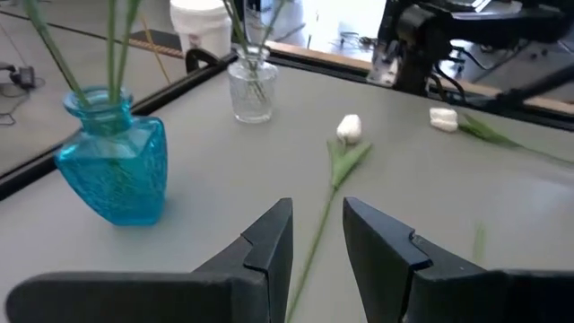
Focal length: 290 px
| point 382,249 depth (from camera) | 69 millimetres |
| camera proximity point 139,32 vs point 200,135 | Point 200,135 |
| excess range of point 219,91 relative to point 75,187 | 277 millimetres |
| point 39,163 depth | 317 millimetres |
| distance camera to point 525,126 | 480 millimetres |
